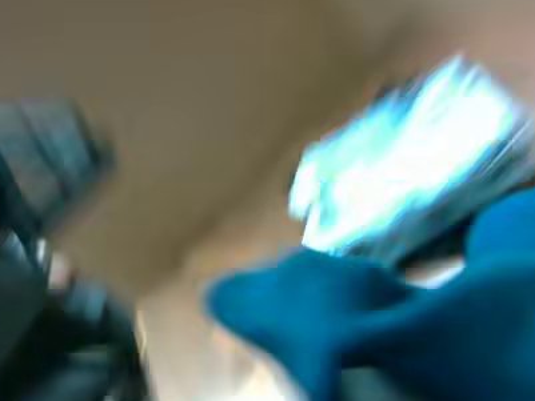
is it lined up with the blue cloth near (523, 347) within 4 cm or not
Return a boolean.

False

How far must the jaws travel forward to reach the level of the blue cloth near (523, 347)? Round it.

0.01 m more.

